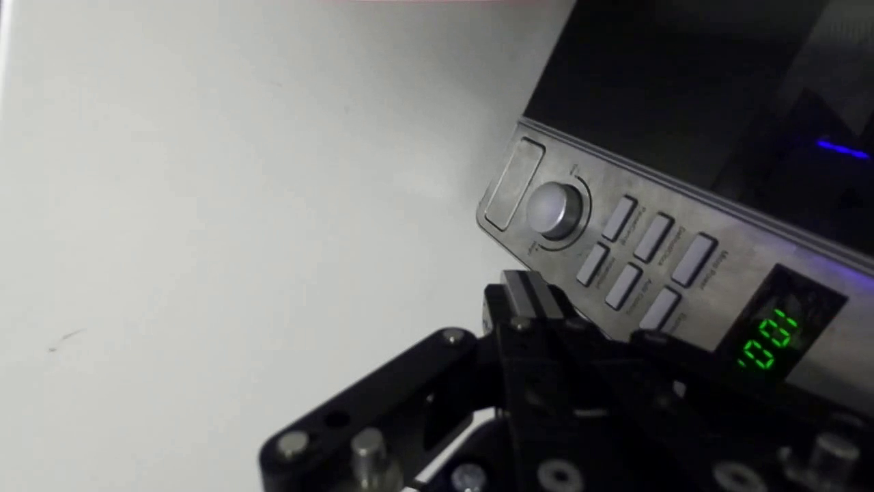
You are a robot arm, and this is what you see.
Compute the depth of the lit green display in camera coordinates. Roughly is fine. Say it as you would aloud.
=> Seventeen centimetres.
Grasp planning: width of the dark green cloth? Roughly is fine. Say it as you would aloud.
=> Dark green cloth not visible.
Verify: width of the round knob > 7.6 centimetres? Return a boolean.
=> False
